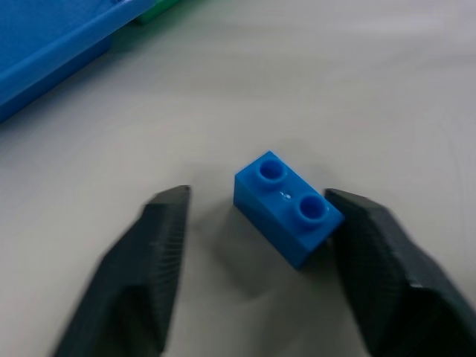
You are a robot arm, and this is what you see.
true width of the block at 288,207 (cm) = 3.2
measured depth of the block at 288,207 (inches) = 3.4
